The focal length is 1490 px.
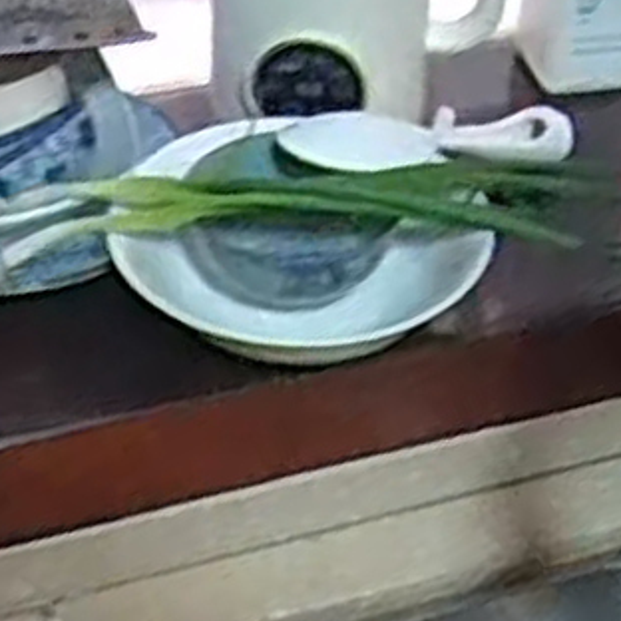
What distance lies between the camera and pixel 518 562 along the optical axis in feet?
2.703

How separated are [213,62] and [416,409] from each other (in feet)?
0.747

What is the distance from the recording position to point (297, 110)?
80.5cm

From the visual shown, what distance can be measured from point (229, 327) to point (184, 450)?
81mm

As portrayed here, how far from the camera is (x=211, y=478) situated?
2.583 feet

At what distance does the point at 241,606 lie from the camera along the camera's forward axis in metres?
0.793

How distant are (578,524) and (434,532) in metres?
0.082

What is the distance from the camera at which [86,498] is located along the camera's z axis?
76.6 centimetres

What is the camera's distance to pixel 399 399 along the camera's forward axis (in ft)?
2.735

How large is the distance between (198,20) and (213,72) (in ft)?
0.102

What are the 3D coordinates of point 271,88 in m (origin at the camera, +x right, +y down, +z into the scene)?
(-0.021, -0.121, 0.807)

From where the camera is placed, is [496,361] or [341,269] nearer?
[341,269]

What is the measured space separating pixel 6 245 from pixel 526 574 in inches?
13.13

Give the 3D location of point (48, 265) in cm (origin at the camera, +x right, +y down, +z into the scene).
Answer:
(-13.4, -2.3, 76.9)

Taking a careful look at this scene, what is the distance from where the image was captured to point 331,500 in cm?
79.9

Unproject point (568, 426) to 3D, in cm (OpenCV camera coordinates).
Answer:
(13.8, 6.2, 80.3)

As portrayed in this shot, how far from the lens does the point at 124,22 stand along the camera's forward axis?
0.769 metres

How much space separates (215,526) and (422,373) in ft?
0.476

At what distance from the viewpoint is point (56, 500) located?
0.761 meters

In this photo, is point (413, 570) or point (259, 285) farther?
point (413, 570)

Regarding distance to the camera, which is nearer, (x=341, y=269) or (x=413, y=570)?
(x=341, y=269)
